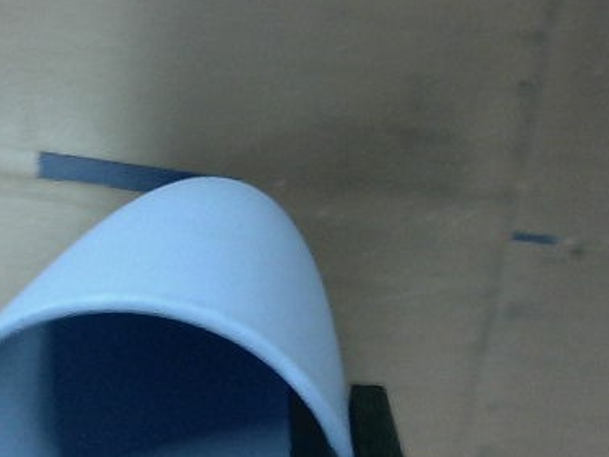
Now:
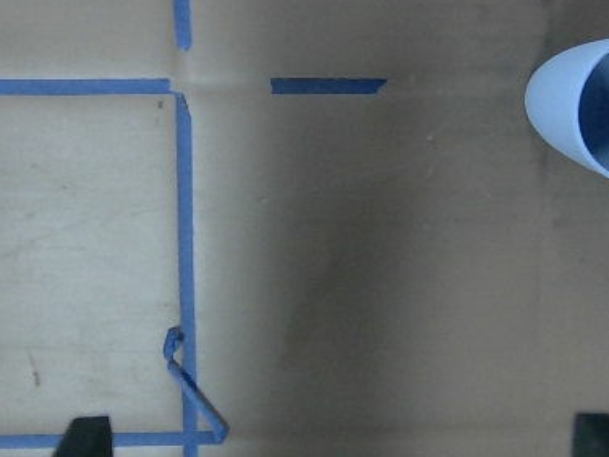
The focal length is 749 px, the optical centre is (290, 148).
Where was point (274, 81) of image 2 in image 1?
[44, 158]
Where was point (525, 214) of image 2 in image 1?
[443, 430]
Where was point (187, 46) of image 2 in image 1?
out of view
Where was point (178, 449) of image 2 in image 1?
out of view
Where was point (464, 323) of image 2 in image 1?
out of view
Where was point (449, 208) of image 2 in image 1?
hidden
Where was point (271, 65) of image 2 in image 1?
[41, 129]
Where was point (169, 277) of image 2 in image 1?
out of view
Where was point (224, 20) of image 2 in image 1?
out of view
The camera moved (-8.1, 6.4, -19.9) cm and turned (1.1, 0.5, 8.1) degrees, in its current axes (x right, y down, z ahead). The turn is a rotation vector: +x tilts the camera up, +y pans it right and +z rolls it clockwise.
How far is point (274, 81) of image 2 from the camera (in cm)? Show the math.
Same point in image 1: (44, 158)
Lens distortion: small
Without the rotation = (44, 158) rotated by (-1.1, -0.5, -8.1) degrees = (41, 208)
Parallax in x = 41 - 274 = -233 px
Pixels from centre = 41 - 290 = -249 px
Depth = (focal length * move right - pixels from centre * move ahead) / parallax = (749 * (-8.1) - (-249) * (-19.9)) / (-233) = (-6066.9 - 4955.1) / (-233) = -11022 / (-233) = 47.3 cm
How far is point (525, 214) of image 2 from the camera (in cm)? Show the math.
Same point in image 1: (443, 430)
Lens distortion: small
Without the rotation = (443, 430) rotated by (-1.1, -0.5, -8.1) degrees = (477, 422)
Parallax in y = 422 - 214 = 208 px
Pixels from centre = 422 - 148 = 274 px
Depth = (focal length * move down - pixels from centre * move ahead) / parallax = (749 * 6.4 - 274 * (-19.9)) / 208 = (4793.6 - (-5452.6)) / 208 = 10246.2 / 208 = 49.3 cm
